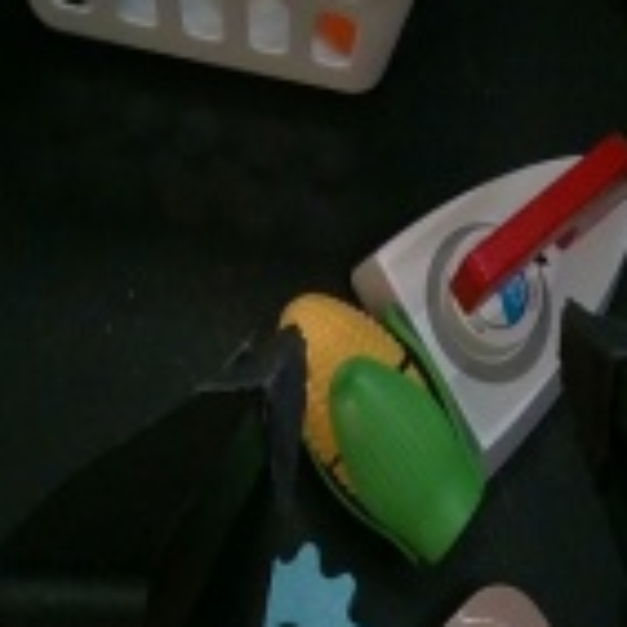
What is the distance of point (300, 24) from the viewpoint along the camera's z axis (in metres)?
0.279

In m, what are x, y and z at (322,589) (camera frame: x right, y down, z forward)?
(0.004, 0.070, 0.243)

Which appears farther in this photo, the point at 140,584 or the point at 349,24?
the point at 349,24

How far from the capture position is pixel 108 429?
272 millimetres

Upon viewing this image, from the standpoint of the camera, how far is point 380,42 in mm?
281

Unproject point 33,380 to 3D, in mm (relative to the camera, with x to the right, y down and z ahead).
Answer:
(-104, 18, 276)

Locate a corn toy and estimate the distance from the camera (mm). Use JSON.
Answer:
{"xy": [389, 442], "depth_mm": 231}

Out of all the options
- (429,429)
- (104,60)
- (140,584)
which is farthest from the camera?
(104,60)

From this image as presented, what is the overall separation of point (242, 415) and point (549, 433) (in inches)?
8.71

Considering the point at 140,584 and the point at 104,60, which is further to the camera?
the point at 104,60

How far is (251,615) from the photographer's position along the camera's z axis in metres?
0.092

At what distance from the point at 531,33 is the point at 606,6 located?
4.7 centimetres

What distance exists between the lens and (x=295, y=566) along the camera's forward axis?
0.805 ft

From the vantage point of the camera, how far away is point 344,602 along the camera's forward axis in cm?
24.2

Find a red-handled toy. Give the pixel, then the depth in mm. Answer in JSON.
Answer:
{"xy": [495, 282], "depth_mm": 245}

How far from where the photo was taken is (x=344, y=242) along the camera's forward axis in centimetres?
29.7

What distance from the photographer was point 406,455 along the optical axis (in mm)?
231

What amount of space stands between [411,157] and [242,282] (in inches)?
3.41

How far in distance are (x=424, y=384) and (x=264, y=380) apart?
16.1cm
